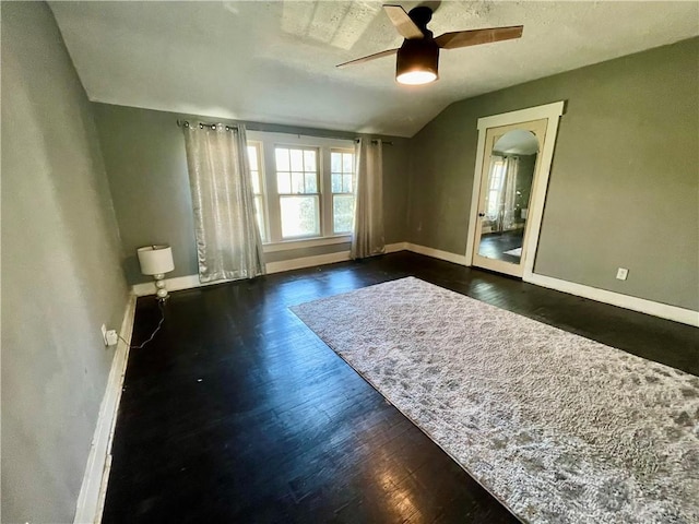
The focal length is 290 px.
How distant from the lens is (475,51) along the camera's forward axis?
2.81 metres

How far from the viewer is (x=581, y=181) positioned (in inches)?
132

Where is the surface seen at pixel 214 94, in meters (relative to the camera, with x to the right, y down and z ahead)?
(-1.49, -1.85, 3.19)

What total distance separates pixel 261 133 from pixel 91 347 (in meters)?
3.20

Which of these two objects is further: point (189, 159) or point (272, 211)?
point (272, 211)

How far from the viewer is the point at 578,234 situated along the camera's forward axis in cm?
344

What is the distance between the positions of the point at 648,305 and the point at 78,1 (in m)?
5.46

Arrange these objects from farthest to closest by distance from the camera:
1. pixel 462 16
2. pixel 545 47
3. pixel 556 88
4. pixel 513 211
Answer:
pixel 513 211, pixel 556 88, pixel 545 47, pixel 462 16

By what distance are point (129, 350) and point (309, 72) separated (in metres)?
3.11

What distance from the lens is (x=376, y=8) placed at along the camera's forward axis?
2064 mm

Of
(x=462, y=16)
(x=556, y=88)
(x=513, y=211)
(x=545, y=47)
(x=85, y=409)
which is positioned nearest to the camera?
(x=85, y=409)

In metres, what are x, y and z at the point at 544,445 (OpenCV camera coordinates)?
(0.99, 0.94, 1.47)

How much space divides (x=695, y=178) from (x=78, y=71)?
5.64 metres

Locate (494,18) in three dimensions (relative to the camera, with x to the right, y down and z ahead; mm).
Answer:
(1105, -1863, 2201)

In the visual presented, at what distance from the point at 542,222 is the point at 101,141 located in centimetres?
523

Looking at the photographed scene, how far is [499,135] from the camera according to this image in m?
4.07

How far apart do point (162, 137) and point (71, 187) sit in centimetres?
192

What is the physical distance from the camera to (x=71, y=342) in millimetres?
1300

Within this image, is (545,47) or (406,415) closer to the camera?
(406,415)

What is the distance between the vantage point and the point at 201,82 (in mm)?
2980

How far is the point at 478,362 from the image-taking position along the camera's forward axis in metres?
2.14

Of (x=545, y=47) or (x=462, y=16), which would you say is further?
(x=545, y=47)

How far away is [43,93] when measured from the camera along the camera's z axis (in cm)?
152
